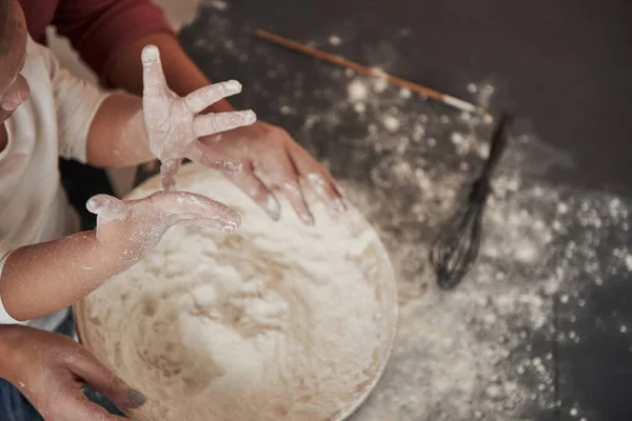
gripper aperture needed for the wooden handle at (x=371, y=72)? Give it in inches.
0.4 inches

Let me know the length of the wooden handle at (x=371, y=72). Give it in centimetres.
32.1 centimetres

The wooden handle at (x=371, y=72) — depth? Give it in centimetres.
117.9 centimetres

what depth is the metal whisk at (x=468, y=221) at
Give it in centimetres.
109.0 centimetres

